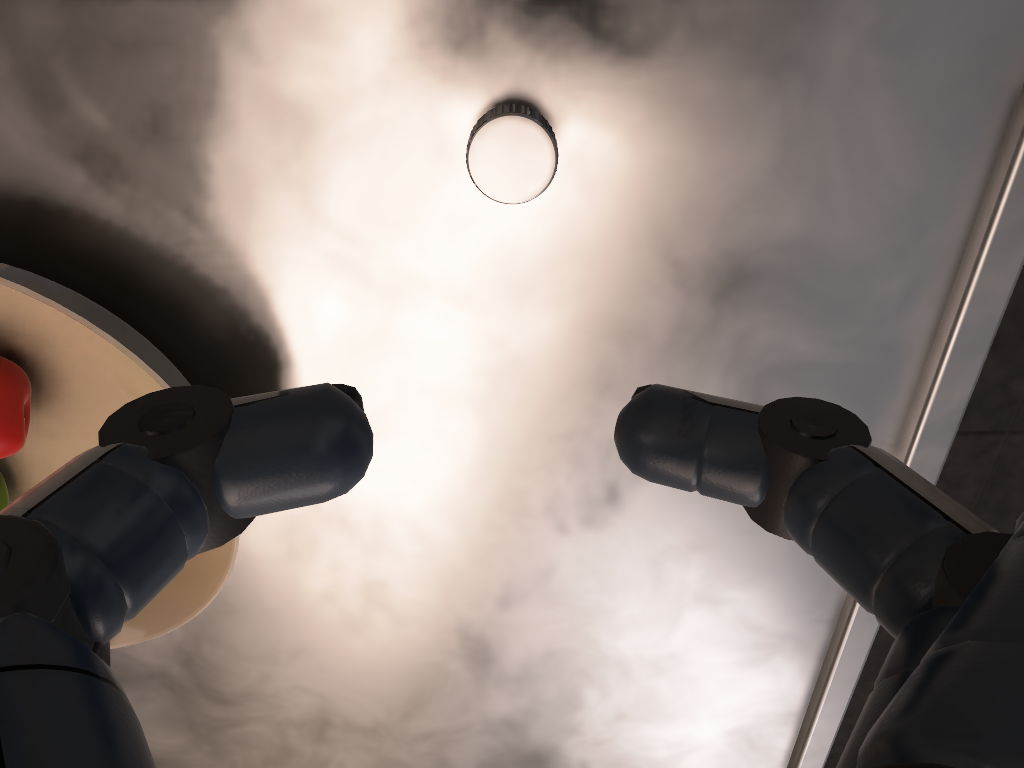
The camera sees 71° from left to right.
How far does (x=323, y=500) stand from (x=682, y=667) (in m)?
0.39

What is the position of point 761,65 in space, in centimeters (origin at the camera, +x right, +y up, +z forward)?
(8.9, 11.4, 25.8)

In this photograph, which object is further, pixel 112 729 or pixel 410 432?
pixel 410 432

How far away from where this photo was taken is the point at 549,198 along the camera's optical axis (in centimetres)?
28.6

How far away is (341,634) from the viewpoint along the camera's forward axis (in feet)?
1.43

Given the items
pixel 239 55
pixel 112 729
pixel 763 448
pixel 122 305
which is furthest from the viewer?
pixel 122 305

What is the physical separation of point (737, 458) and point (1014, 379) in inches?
60.42

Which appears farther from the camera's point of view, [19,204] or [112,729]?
[19,204]

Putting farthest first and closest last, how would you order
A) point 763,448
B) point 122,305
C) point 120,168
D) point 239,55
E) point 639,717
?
point 639,717 > point 122,305 > point 120,168 > point 239,55 > point 763,448

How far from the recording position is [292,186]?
28.4cm

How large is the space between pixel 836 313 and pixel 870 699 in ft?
0.87

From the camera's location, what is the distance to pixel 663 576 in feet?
1.33

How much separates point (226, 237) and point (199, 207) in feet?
0.05

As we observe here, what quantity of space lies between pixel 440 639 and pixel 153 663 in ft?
0.60

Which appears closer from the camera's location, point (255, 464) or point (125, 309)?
point (255, 464)

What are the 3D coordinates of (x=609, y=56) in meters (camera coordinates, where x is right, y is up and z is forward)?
(0.035, 0.117, 0.257)

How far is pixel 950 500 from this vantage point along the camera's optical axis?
9.5 cm

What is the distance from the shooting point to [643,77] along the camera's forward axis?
0.856 ft

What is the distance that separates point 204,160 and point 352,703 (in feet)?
1.16

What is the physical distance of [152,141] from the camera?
0.902 feet

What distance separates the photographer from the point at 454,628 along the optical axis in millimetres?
431

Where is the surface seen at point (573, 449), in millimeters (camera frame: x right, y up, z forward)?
(30, -32, 355)

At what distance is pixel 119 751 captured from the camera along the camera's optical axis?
0.228ft
